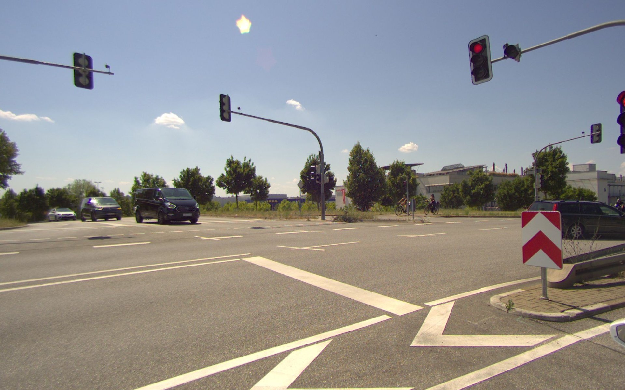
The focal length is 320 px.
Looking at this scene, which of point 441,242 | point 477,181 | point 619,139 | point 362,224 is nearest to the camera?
point 619,139

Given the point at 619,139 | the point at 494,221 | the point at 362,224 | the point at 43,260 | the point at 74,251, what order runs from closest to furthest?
the point at 619,139, the point at 43,260, the point at 74,251, the point at 362,224, the point at 494,221

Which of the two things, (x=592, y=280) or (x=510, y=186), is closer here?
(x=592, y=280)

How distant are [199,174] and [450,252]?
54.3m

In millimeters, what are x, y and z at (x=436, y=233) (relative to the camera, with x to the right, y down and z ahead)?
(4868, 1376, 12850)

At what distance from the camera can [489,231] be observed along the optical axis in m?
13.7

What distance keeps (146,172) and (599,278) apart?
68.3m

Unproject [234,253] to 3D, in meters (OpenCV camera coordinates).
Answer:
(-1.94, 1.29, 7.70)

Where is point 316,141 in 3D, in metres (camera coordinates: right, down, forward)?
(0.14, -3.50, 20.72)

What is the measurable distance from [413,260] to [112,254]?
6874 mm

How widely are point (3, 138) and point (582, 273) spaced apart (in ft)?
119

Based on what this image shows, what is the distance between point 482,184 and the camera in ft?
147

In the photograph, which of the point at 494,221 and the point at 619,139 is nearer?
the point at 619,139

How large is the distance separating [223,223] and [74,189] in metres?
76.0

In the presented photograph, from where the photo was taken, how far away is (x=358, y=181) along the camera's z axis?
38.6 m

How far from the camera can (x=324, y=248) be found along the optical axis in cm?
876

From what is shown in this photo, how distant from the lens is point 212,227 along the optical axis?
14010 millimetres

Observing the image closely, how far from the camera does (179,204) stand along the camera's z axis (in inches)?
682

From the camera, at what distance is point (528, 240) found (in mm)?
4581

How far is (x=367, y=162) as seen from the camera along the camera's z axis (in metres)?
38.3

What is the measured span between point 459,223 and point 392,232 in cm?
646

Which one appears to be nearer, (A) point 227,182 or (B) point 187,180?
(A) point 227,182

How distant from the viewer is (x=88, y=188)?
209ft
